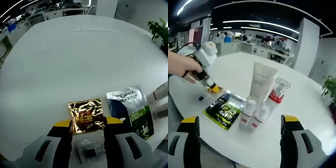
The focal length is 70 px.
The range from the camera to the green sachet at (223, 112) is 24 centimeters.
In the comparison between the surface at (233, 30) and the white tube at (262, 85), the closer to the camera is the white tube at (262, 85).
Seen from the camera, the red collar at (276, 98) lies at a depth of 17 centimeters.
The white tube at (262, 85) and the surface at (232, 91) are 20 centimeters apart.
